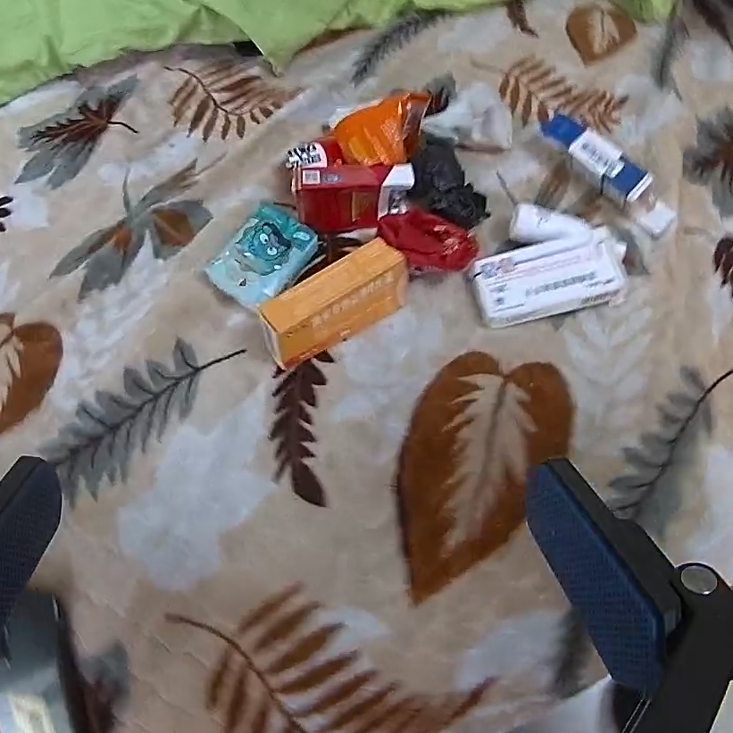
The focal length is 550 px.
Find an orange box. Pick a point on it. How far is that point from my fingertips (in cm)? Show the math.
Where the fingertips would meet: at (293, 444), depth: about 13.1 cm
Orange box: at (354, 293), depth: about 35.7 cm
Ahead = object depth - fingertip depth = 35.7 - 13.1 = 22.6 cm
Right of the fingertips: about 3.9 cm
Down from the fingertips: about -4.0 cm
Total distance = sqrt(ahead^2 + right^2 + down^2) = sqrt(22.6^2 + 3.9^2 + (-4.0)^2) = 23.3 cm
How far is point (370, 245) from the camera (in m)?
0.37
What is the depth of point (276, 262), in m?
0.40
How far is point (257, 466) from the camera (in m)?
0.34
